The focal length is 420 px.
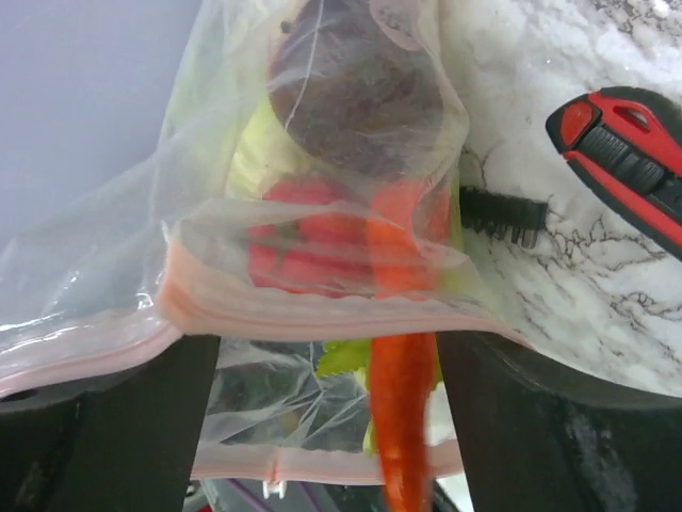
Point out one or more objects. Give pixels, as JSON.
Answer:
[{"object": "red chili", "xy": [400, 426]}]

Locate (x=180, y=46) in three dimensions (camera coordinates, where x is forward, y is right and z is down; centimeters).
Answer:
(43.8, -17.3, -22.4)

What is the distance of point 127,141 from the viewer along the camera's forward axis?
18.66 inches

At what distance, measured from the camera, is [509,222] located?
8.70 inches

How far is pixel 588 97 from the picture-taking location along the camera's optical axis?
17.2 cm

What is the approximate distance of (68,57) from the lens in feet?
1.278

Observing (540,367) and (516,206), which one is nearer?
(540,367)

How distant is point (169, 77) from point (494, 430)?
0.486m

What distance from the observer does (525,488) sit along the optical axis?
0.076 meters

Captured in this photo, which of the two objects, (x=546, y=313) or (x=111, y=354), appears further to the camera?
(x=546, y=313)

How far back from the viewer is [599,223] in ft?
0.630

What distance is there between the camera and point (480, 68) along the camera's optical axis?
222 mm

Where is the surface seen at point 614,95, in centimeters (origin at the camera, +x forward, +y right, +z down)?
(16.5, 10.8, -6.5)

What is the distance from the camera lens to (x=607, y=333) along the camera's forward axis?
0.198 m

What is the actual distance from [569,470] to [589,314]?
16.5 centimetres

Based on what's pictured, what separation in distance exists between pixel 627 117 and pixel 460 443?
140mm

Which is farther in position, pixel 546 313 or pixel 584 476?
pixel 546 313

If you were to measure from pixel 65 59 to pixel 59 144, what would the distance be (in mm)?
90
